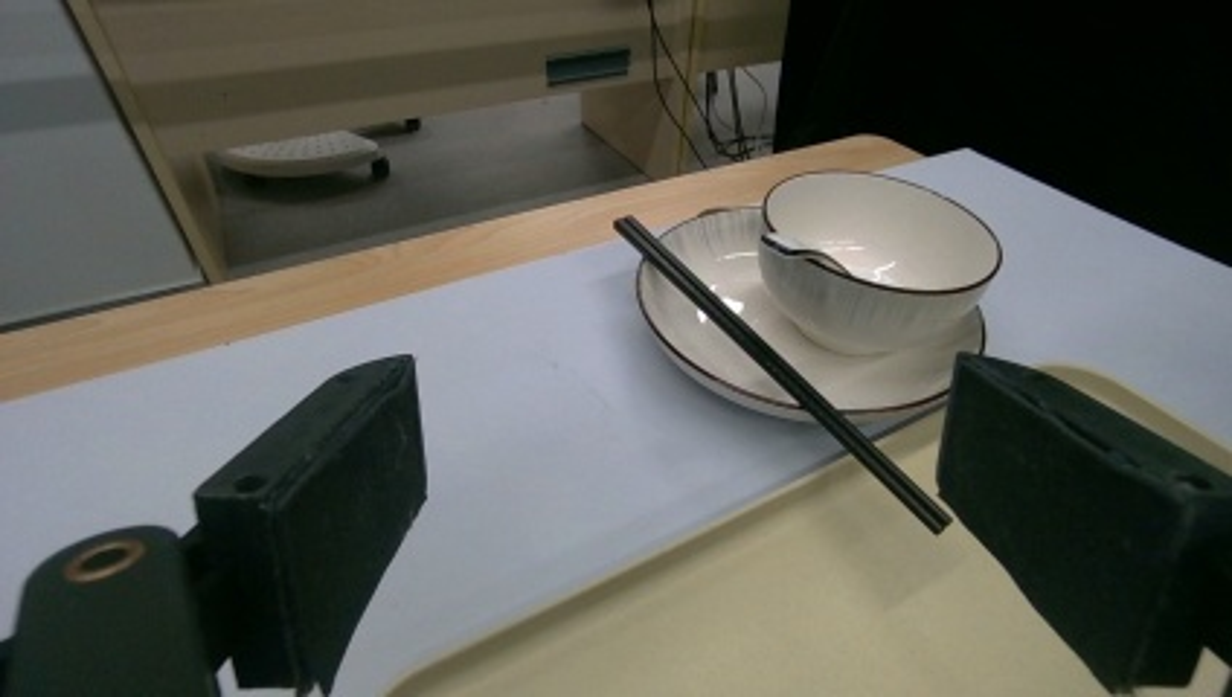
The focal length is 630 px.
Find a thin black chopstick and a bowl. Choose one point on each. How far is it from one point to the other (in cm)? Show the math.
Thin black chopstick: pixel (777, 373), depth: about 27.8 cm
Bowl: pixel (878, 257), depth: about 35.4 cm
Difference in the image plane: about 9.9 cm
Depth difference = 35.4 - 27.8 = 7.6 cm
Straight-line distance = sqrt(difference in the image plane^2 + depth difference^2) = sqrt(9.9^2 + 7.6^2) = 12.5 cm
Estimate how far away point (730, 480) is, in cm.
27.9
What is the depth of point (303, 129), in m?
1.234
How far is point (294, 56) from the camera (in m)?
1.151
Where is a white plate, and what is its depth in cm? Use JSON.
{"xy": [884, 384], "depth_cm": 31.4}
